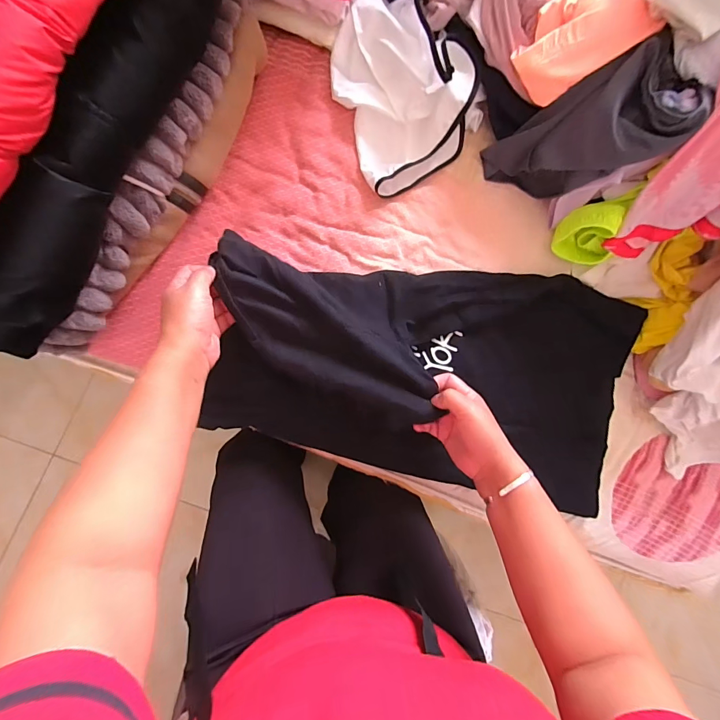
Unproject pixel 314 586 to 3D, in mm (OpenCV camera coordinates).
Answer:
(-61, 307, 515)

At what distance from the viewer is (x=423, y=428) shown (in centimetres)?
49.0

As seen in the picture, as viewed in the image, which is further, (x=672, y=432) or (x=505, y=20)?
(x=672, y=432)

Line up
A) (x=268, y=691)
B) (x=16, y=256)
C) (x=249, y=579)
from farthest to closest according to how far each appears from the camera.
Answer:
(x=249, y=579) > (x=16, y=256) > (x=268, y=691)

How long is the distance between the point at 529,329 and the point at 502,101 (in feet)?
1.040

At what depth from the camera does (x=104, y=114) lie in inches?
12.38

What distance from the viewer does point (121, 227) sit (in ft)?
1.302

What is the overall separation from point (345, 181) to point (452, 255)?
18.6cm

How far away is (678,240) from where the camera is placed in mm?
530

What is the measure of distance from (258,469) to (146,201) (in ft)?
1.175

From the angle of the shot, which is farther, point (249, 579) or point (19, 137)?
point (249, 579)

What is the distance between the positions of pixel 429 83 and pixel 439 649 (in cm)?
65.2

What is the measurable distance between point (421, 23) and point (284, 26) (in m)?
0.182

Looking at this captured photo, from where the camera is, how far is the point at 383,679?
26.3 cm

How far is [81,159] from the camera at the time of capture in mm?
307

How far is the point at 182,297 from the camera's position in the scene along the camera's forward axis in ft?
1.223

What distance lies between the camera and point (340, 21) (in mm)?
479

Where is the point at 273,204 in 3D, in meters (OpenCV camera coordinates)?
(-0.121, -0.220, 0.524)

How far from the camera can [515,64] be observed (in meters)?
0.454

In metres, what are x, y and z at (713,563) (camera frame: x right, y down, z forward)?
(0.573, 0.329, 0.618)

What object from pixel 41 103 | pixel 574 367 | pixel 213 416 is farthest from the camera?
pixel 574 367

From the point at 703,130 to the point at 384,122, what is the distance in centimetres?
36.6

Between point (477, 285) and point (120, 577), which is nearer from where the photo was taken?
point (120, 577)
